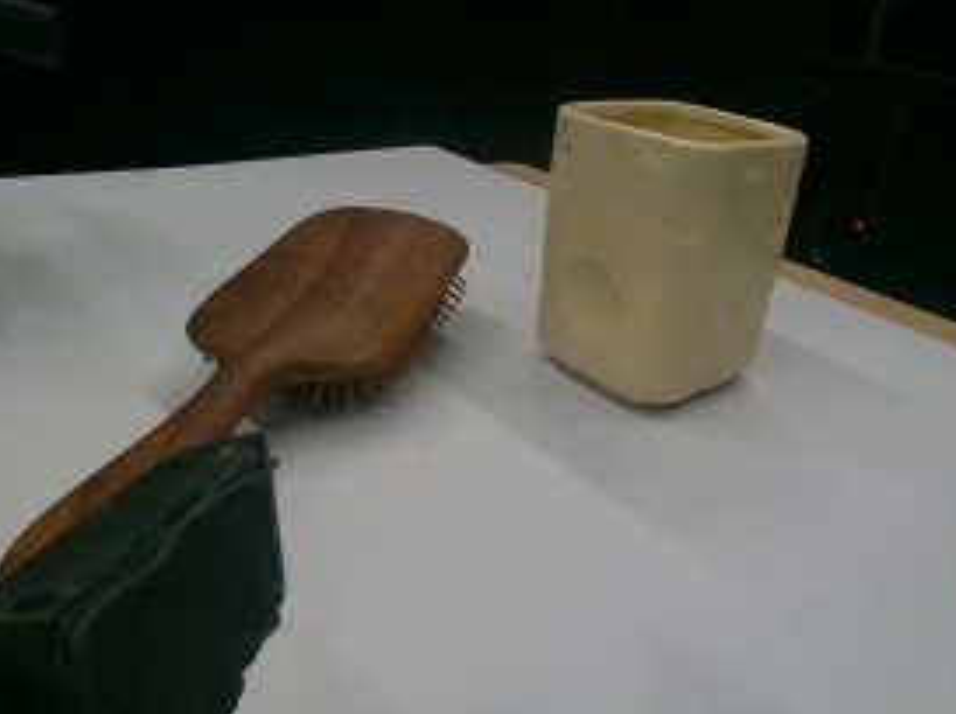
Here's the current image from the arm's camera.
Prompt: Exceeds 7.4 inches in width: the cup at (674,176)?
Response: no

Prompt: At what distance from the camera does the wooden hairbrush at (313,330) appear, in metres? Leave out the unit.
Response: 0.268

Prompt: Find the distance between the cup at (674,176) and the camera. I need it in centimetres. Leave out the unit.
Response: 26.6

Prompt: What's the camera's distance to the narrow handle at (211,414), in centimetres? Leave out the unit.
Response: 23.6

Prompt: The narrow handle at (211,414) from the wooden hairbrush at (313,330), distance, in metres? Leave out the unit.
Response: 0.048

